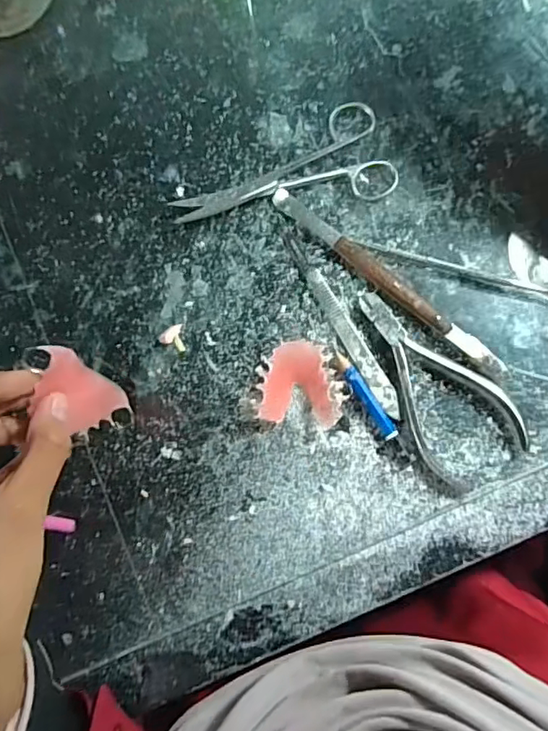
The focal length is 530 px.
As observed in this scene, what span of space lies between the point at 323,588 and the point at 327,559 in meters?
0.017

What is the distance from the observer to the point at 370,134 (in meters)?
0.332

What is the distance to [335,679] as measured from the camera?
0.897ft

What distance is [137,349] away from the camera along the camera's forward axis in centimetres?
32.6

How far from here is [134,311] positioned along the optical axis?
33.0 cm

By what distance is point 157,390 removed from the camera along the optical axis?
321 millimetres

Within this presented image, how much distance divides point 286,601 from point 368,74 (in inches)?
12.88

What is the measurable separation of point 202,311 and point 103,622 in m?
0.190

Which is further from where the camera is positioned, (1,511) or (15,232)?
(15,232)

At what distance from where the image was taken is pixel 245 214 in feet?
1.089

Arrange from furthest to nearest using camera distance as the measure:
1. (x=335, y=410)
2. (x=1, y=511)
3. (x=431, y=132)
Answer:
1. (x=431, y=132)
2. (x=335, y=410)
3. (x=1, y=511)

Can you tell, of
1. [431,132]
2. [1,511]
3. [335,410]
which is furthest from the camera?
[431,132]

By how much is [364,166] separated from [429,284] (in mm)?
84

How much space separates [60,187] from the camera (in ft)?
1.133

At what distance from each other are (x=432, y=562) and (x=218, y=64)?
338 millimetres

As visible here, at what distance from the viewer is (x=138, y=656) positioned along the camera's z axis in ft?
0.994

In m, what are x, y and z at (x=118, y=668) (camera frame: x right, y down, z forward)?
(-0.089, 0.172, 0.301)

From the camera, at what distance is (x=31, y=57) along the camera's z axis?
362mm

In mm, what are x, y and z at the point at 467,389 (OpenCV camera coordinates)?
(112, 14, 306)

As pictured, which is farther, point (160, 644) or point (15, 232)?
point (15, 232)

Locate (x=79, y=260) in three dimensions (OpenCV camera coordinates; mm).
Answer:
(-124, -67, 337)

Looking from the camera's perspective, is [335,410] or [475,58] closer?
[335,410]

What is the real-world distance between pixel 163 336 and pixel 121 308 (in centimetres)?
3.5
